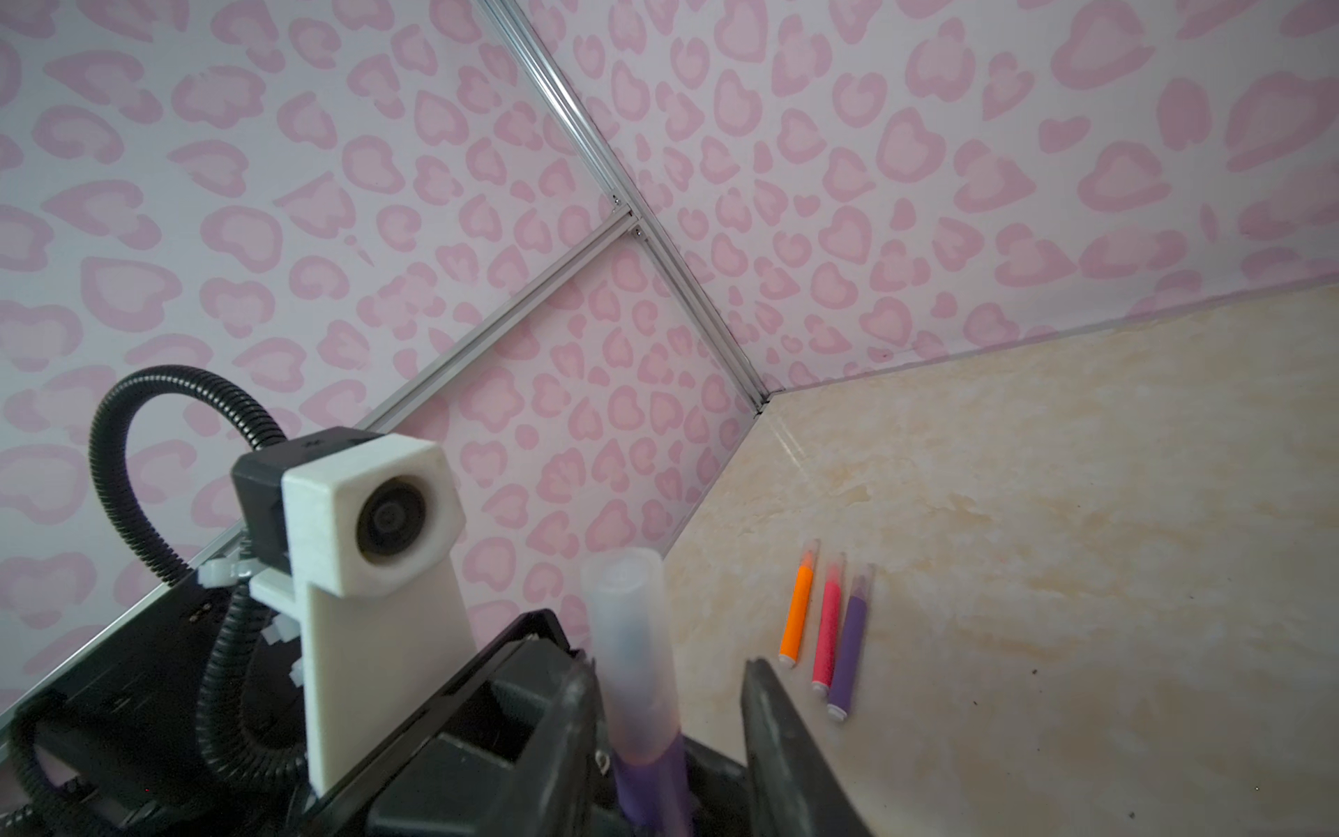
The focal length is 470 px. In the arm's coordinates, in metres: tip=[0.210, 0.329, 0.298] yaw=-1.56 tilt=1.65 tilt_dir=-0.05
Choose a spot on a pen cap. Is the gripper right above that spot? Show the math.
Pen cap: pixel (621, 667)
Spot straight below the gripper: (660, 688)
Gap right in the picture ≈ 0.001 m
Gap up in the picture ≈ -0.006 m (measured in the arm's xy plane; from this camera angle, the point appears above the landing spot)
Picture right, in the arm's axes = (cos(yaw), sin(yaw)) = (cos(-1.56), sin(-1.56)) = (0.011, -1.000)
Picture up, in the arm's axes = (-sin(yaw), cos(yaw)) = (1.000, 0.011)
Move = gap right × picture right + gap up × picture up = 0.001 × (0.011, -1.000) + (-0.006) × (1.000, 0.011) = (-0.006, -0.001) m
New position = tip + move = (0.210, 0.329) + (-0.006, -0.001) = (0.204, 0.328) m
Distance to move = √((-0.006)² + (-0.001)²) = 0.006 m
Lined up (within 0.02 m)? 0.006 < 0.02, so yes
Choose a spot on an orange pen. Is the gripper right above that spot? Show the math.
Orange pen: pixel (792, 635)
Spot straight below the gripper: (660, 688)
Gap right in the picture ≈ -0.057 m (measured in the arm's xy plane; from this camera angle, the point appears right of the landing spot)
Gap up in the picture ≈ 0.270 m
Picture right, in the arm's axes = (cos(yaw), sin(yaw)) = (cos(-1.56), sin(-1.56)) = (0.011, -1.000)
Picture up, in the arm's axes = (-sin(yaw), cos(yaw)) = (1.000, 0.011)
Move = gap right × picture right + gap up × picture up = -0.057 × (0.011, -1.000) + 0.270 × (1.000, 0.011) = (0.269, 0.060) m
New position = tip + move = (0.210, 0.329) + (0.269, 0.060) = (0.479, 0.389) m
Distance to move = √(0.269² + 0.060²) = 0.276 m
Lined up (within 0.02 m)? 0.276 ≥ 0.02, so no
